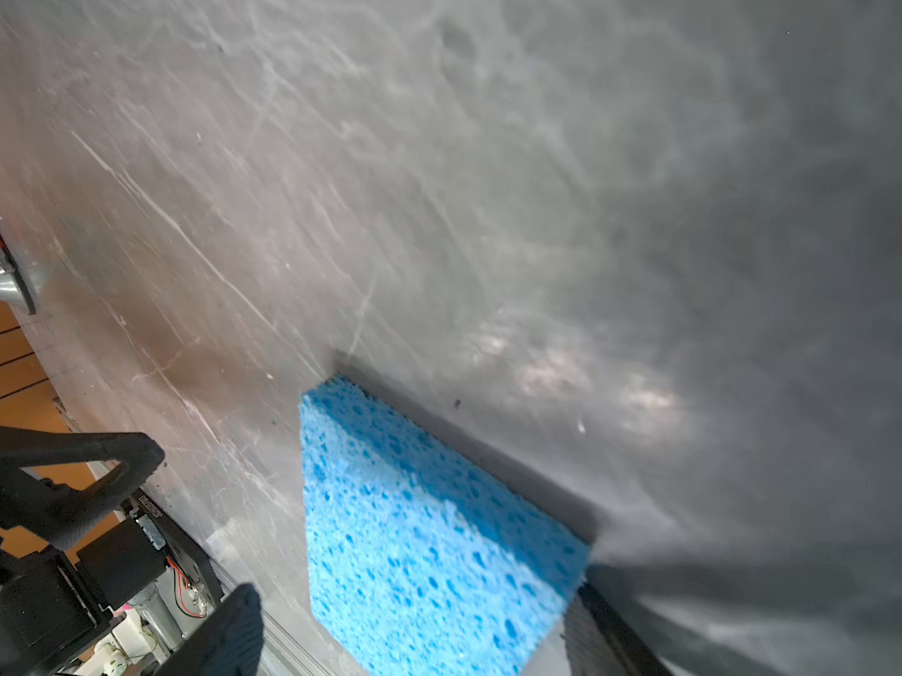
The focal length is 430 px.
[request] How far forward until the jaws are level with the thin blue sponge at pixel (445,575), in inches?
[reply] Approx. 0.4 inches
